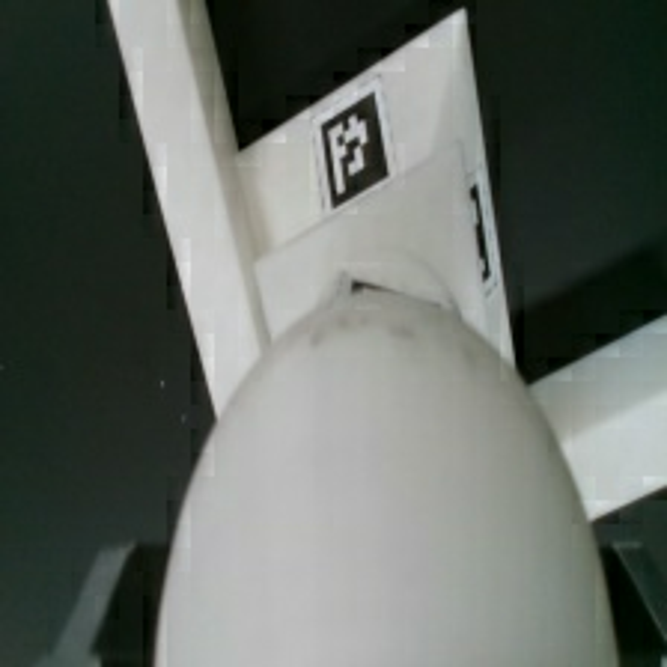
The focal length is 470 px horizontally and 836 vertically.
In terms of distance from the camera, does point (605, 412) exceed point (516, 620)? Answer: Yep
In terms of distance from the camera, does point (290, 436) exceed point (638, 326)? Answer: Nope
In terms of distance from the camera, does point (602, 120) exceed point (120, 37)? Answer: Yep
